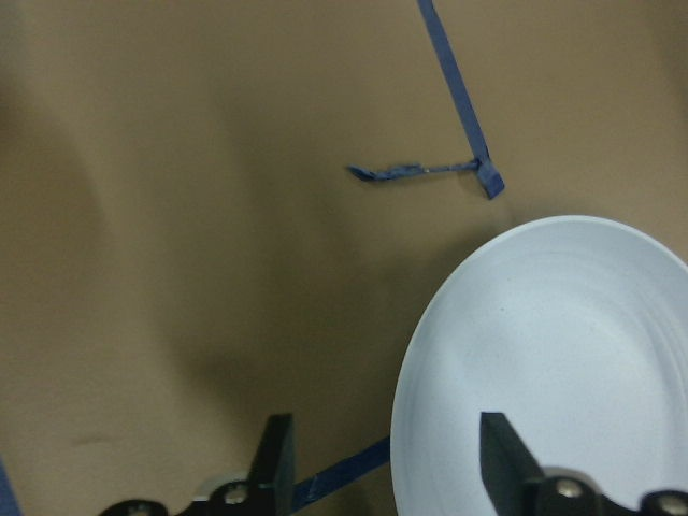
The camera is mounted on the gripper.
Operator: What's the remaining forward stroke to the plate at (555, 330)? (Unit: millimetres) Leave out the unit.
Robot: 96
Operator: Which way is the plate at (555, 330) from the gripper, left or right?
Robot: right
